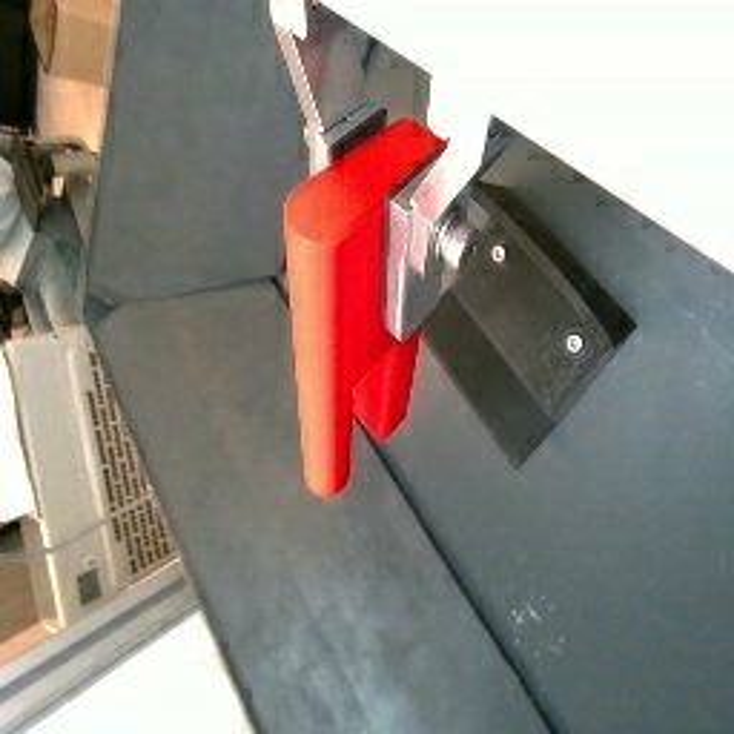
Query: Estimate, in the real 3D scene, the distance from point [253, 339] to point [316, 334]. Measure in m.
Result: 0.400 m
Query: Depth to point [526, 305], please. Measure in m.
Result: 0.342 m
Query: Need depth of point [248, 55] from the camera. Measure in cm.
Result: 40.8 cm
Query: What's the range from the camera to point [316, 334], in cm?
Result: 12.3 cm
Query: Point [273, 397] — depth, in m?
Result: 0.485 m
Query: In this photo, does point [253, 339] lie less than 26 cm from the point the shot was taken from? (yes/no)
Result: no
